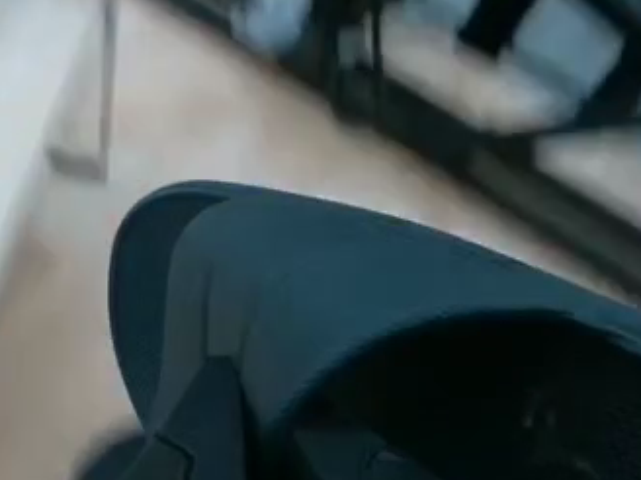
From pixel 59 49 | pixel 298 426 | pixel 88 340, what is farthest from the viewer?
pixel 59 49

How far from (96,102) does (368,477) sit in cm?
52.1

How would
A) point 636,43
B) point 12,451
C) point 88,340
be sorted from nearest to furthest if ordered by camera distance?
point 12,451, point 88,340, point 636,43

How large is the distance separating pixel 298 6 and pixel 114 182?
9.53 inches

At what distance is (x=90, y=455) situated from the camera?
0.328 meters

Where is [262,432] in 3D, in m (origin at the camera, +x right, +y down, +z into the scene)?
(-0.008, 0.025, 0.081)

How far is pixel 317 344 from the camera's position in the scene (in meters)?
0.087

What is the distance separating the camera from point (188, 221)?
16.2 centimetres

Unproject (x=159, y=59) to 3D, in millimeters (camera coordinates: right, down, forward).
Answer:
(-150, -167, 581)

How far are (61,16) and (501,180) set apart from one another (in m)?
0.428

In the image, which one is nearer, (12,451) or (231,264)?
(231,264)

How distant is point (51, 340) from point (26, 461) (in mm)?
82

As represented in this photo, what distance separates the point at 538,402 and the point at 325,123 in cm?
49.4

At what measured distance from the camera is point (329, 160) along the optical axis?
56.7 centimetres

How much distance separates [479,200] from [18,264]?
0.386m

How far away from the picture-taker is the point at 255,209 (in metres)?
0.144

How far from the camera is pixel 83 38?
57.0 centimetres

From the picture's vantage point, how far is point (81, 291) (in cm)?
41.8

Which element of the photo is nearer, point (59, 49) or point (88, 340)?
point (88, 340)

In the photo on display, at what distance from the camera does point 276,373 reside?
0.286 ft

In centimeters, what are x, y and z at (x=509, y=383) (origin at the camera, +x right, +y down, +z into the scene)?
(3.4, 2.7, 12.4)

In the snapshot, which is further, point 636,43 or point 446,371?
point 636,43

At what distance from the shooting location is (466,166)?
0.581 meters
